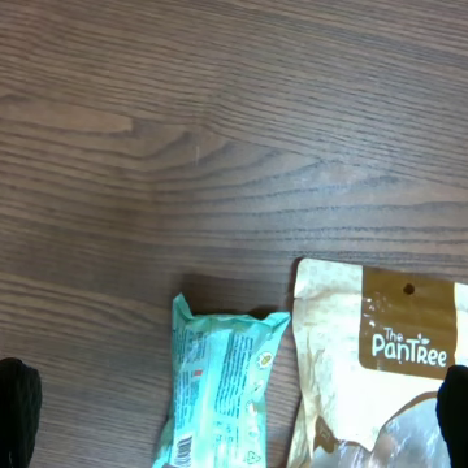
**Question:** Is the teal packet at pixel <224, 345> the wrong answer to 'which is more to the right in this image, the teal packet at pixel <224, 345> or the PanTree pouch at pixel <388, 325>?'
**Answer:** yes

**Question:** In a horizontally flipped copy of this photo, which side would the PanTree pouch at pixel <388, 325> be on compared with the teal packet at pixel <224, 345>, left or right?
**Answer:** left

